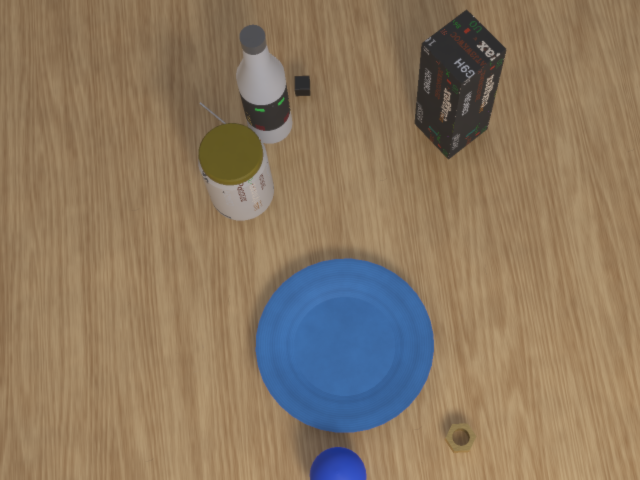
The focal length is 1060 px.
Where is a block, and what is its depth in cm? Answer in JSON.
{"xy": [302, 85], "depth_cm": 143.3}
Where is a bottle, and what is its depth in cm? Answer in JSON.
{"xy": [263, 88], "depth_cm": 129.0}
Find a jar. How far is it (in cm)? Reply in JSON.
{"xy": [236, 171], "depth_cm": 127.6}
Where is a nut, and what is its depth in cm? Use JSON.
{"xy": [460, 428], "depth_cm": 127.7}
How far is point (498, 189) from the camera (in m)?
1.39
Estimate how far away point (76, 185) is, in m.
1.42
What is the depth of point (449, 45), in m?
1.22
